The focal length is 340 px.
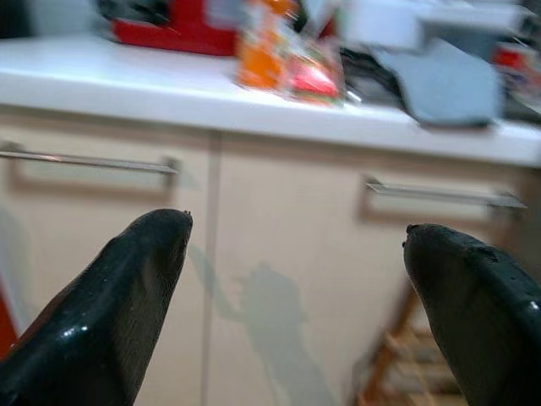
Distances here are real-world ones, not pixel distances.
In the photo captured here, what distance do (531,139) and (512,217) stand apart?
0.114 meters

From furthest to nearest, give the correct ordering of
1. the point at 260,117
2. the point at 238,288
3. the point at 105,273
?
the point at 238,288, the point at 260,117, the point at 105,273

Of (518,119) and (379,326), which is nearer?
(518,119)

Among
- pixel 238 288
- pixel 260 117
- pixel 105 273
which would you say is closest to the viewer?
pixel 105 273

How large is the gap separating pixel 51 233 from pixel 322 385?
0.559 metres

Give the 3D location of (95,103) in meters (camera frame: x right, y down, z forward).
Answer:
(-0.189, -0.103, 0.369)

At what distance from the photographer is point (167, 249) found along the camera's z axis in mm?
83

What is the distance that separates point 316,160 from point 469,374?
0.363m

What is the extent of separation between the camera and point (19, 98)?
0.365 meters

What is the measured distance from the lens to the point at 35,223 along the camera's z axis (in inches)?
17.90

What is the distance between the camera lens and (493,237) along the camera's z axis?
0.487 meters

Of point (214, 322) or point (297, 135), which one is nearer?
point (297, 135)

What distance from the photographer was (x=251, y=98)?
0.385 m

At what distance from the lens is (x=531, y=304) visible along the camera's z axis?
0.060 metres

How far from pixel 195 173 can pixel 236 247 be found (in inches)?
4.95

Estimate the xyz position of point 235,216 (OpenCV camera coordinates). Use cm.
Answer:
(-4.6, 2.4, 46.1)

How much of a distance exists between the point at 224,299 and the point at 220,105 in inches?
12.14

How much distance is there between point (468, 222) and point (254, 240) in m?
0.300

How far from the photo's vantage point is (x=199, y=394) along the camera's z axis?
0.672m

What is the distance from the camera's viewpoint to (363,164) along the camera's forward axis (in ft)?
1.409

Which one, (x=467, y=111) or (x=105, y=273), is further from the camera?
(x=467, y=111)

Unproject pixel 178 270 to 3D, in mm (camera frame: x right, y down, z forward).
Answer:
(-26, 20, 96)

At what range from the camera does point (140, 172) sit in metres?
0.415
